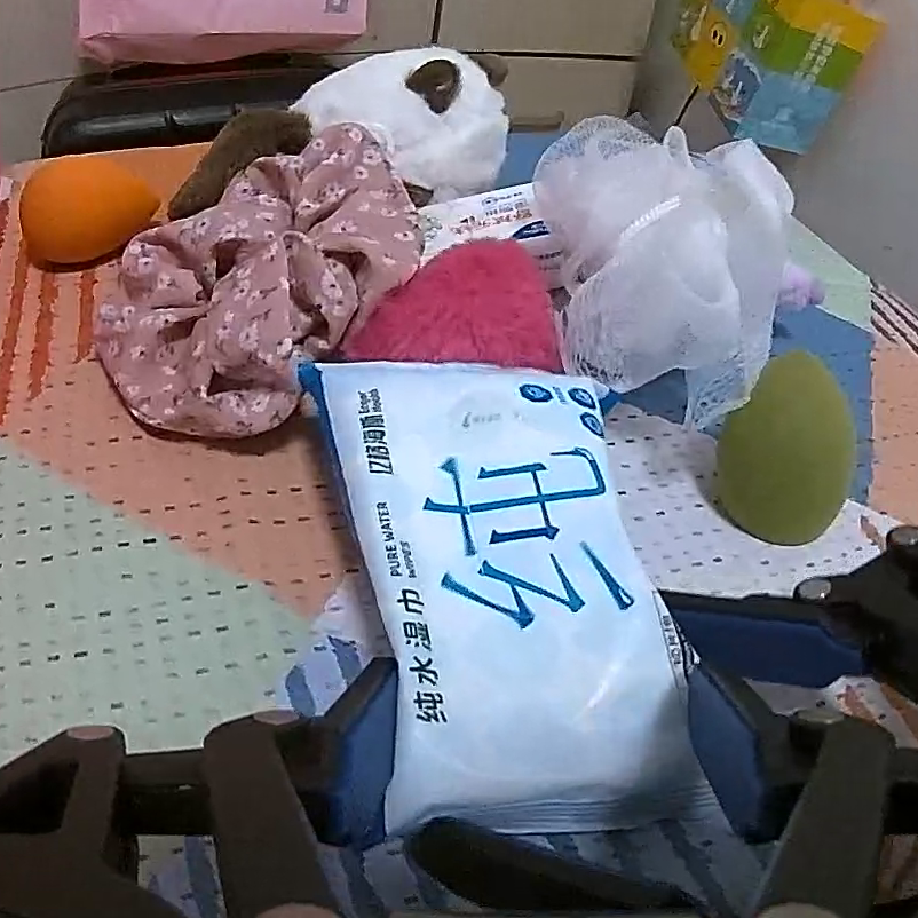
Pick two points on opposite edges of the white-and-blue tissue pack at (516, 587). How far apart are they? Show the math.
True span ≈ 5.2 cm
Opposite edges: (381, 612), (638, 565)
Span in the image = √((638 − 381)² + (612 − 565)²) = 261 px
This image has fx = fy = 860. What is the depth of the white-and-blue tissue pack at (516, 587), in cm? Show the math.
Distance = focal length × true span ÷ span in the image = 860 × 5.2 ÷ 261 = 17.1 cm
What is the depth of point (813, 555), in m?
0.234
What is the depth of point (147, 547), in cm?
19.3
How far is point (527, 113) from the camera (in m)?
1.192
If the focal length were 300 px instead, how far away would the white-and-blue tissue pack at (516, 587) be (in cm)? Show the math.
Distance = focal length × true span ÷ span in the image = 300 × 5.2 ÷ 261 = 6.0 cm
